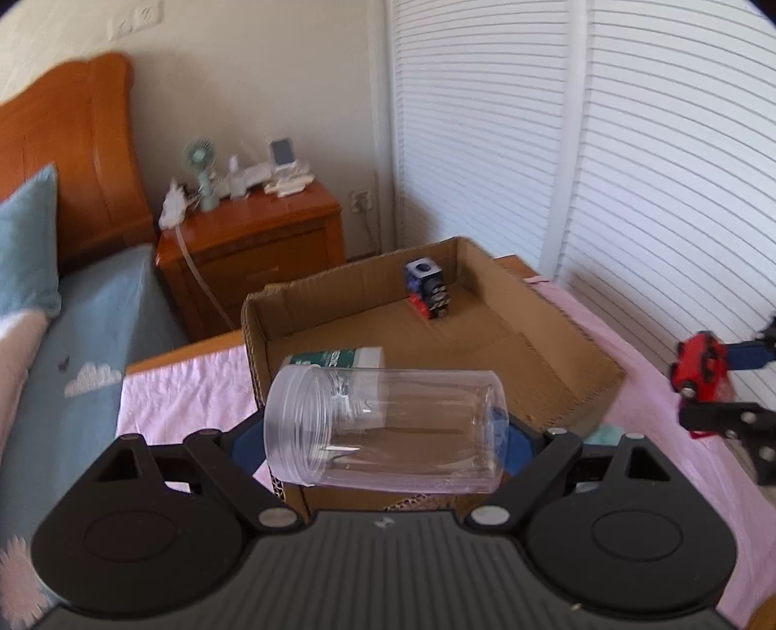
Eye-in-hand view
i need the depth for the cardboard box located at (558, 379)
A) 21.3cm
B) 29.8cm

B

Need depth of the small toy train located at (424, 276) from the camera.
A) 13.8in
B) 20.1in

A

